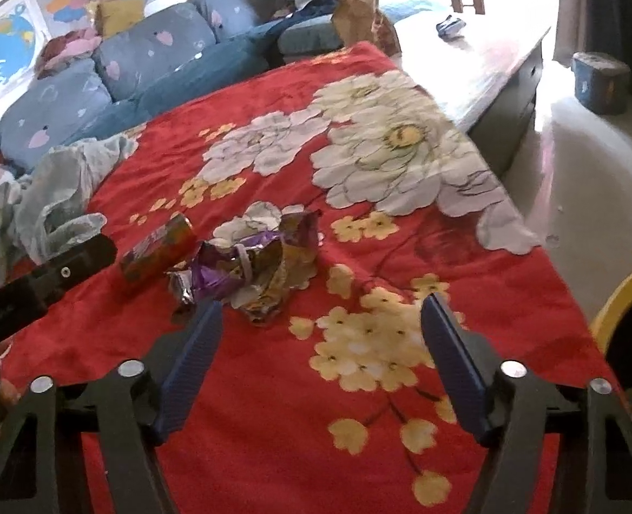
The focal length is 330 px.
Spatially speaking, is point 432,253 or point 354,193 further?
point 354,193

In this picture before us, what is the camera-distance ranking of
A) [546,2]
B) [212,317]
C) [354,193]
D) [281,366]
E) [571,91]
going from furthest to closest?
[546,2], [571,91], [354,193], [281,366], [212,317]

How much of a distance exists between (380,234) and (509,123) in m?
0.88

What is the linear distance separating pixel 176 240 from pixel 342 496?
233mm

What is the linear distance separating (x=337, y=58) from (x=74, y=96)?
7.517ft

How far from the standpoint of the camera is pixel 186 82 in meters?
1.68

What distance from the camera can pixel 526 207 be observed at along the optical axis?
2.983 feet

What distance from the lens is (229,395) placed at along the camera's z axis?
17.9cm

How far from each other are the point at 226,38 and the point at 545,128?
7.851 feet

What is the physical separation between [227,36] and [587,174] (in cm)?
266.1

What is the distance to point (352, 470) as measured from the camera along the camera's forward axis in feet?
0.44

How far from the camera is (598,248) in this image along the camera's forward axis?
28.35 inches

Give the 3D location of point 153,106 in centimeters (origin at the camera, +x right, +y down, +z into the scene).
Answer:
(-95.1, -84.5, 163.0)

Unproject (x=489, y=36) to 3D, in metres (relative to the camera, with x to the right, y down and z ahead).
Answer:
(0.632, -0.771, 0.886)

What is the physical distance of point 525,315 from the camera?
155 millimetres

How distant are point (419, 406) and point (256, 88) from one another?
575 mm

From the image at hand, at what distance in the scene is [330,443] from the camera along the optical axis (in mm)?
145

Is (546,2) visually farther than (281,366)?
Yes

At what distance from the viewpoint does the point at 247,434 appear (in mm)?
159

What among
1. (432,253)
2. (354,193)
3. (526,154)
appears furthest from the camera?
(526,154)

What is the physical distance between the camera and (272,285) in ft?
0.72

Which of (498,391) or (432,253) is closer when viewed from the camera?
(498,391)

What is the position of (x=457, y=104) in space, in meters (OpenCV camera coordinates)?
(0.305, -0.319, 0.614)
